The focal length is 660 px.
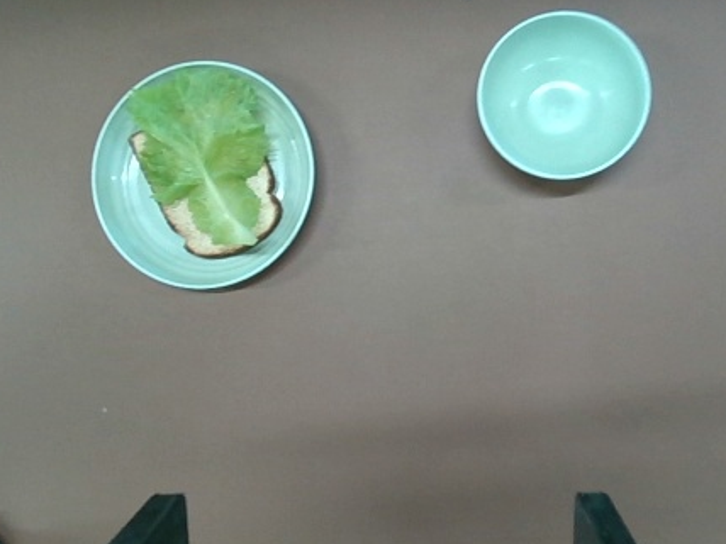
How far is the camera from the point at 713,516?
52.7 centimetres

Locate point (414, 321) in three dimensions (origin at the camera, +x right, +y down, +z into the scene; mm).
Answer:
(46, 43, 573)

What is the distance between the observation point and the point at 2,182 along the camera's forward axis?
64.2 cm

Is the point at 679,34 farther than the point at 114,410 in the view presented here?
No

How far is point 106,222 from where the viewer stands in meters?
0.593

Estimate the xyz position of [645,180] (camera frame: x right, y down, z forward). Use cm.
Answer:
(24.1, -7.8, 54.0)

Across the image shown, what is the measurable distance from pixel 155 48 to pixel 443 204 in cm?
30.3

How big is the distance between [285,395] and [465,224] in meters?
0.219

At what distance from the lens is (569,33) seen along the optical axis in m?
0.515

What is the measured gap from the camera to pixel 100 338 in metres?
0.623

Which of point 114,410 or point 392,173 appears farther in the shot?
point 114,410

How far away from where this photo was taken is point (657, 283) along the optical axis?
0.538 m

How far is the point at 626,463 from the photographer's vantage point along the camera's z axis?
54.0cm

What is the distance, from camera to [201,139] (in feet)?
1.864

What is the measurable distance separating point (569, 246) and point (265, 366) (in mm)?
287

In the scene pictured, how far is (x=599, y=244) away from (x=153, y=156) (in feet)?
1.292

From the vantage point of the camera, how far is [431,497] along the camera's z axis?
56.9 cm

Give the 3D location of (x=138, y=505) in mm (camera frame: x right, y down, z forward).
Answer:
(-201, 211, 616)

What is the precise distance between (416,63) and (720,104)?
264mm

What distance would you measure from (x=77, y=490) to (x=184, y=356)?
0.159m
